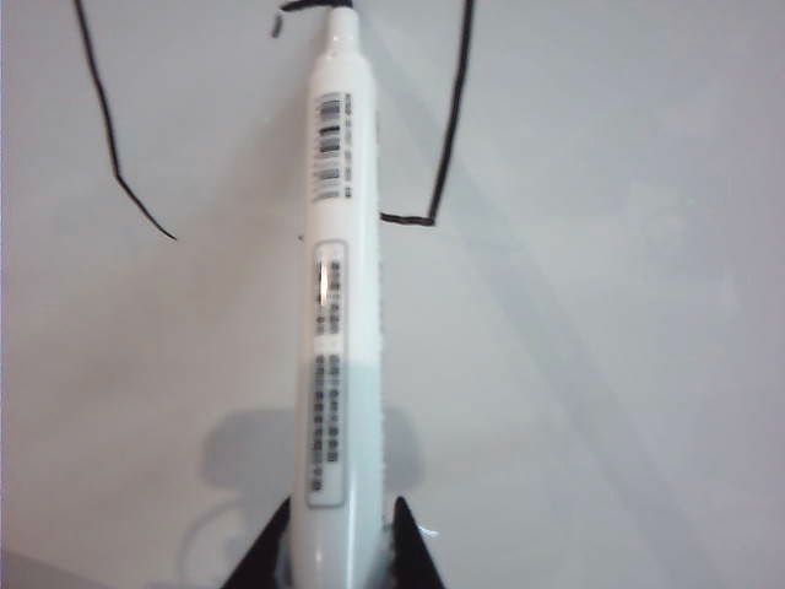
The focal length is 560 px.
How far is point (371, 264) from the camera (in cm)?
10.2
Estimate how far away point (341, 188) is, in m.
0.104
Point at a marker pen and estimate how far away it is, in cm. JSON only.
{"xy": [337, 308], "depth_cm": 9.5}
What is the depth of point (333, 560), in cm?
7.9
